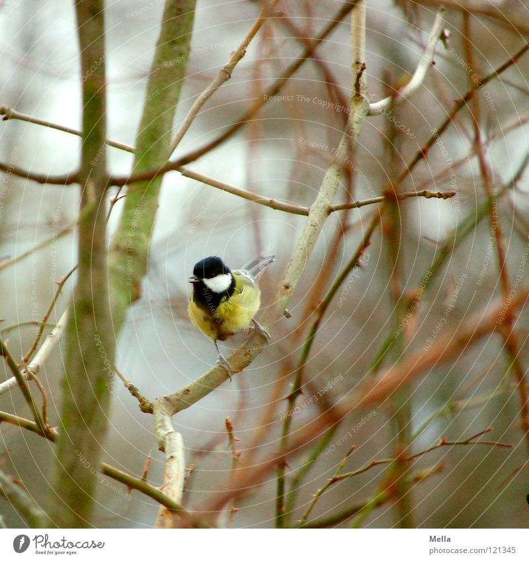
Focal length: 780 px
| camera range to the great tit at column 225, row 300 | 63 cm |
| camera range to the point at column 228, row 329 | 62 cm |
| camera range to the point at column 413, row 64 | 60 cm |
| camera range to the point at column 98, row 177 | 47 cm |
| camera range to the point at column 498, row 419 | 61 cm |
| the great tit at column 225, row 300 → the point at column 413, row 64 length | 24 cm |
